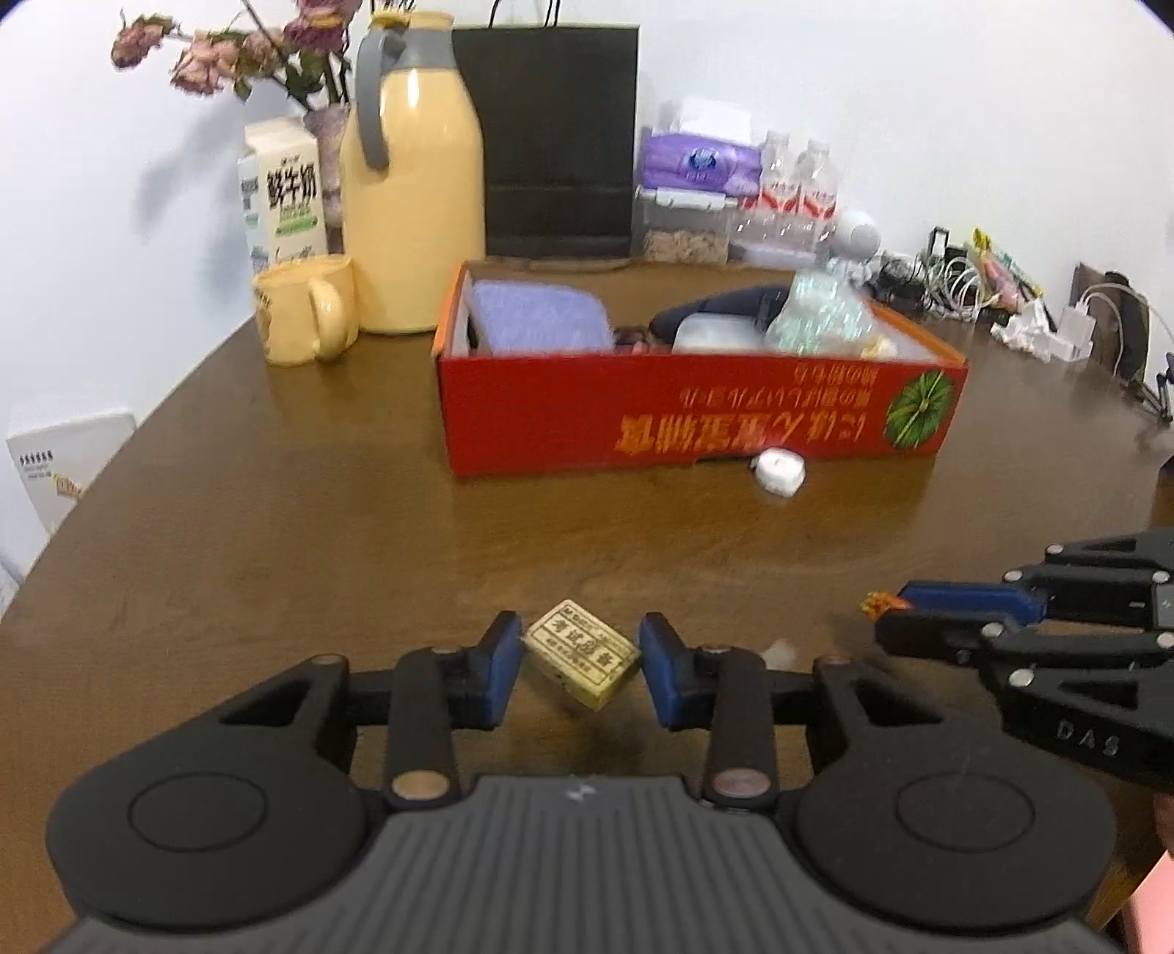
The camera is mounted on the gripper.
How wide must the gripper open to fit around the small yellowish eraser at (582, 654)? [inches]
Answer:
Somewhere near 0.9 in.
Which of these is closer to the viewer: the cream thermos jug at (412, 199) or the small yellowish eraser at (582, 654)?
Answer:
The small yellowish eraser is nearer.
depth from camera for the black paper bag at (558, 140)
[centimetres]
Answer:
Approximately 52.1 cm.
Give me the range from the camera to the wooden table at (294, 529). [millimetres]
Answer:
That's 249 mm.
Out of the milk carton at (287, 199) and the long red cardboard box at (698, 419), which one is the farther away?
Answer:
Looks like the milk carton.
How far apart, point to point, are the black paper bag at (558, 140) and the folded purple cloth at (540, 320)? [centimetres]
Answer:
About 32.9 cm, straight-line.
